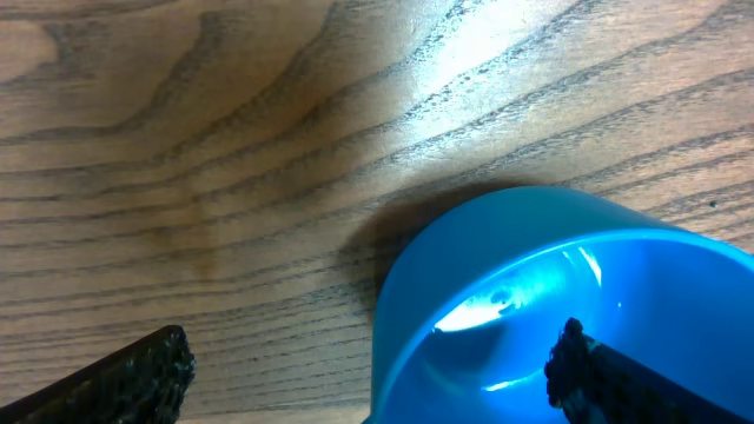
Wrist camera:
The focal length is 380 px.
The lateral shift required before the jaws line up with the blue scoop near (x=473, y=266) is 1.8 cm to the right.
